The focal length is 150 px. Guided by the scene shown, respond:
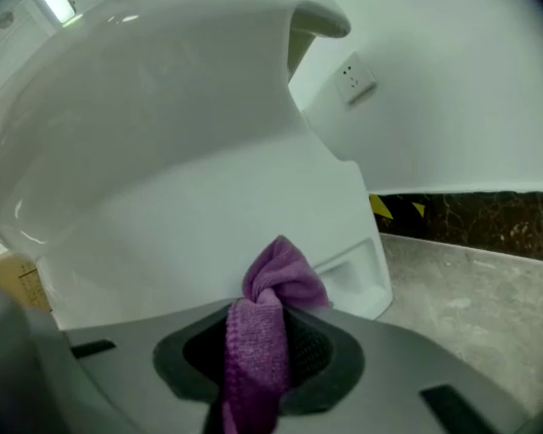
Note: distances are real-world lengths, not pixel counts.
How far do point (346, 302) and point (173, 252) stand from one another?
199mm

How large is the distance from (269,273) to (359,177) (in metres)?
0.140

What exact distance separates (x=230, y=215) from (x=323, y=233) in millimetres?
89

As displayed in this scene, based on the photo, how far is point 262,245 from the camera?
0.135 m

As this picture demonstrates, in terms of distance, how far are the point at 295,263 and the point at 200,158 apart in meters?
0.118

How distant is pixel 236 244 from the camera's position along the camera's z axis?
0.131 meters

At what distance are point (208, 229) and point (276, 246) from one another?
6.1cm

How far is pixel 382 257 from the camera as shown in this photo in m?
0.164

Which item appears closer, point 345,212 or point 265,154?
point 265,154

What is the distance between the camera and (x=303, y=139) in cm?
13.9

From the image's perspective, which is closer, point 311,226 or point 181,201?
point 181,201

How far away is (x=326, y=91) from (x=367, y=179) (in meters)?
0.254

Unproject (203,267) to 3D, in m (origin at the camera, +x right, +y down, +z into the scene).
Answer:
(-0.060, 0.045, 0.126)

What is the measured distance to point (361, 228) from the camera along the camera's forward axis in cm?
15.8

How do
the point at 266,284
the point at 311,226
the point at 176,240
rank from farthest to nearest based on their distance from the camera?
the point at 311,226
the point at 176,240
the point at 266,284

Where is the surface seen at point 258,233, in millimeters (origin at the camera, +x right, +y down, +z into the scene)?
(-11, 15, 135)

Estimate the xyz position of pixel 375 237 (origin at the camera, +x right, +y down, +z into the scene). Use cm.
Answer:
(12.0, 2.2, 16.1)

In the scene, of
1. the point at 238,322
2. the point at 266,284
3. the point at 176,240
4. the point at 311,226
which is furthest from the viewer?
the point at 311,226

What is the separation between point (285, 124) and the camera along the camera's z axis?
0.134m

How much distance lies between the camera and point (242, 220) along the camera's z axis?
5.20 inches

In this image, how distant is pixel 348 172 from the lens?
154 millimetres

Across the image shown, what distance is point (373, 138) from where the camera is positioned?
0.956 ft
